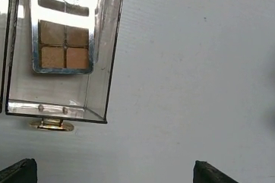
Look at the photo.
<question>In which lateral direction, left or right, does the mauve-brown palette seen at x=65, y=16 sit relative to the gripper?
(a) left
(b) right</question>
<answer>(a) left</answer>
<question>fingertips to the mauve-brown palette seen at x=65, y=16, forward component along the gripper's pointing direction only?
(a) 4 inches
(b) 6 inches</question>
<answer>(b) 6 inches</answer>
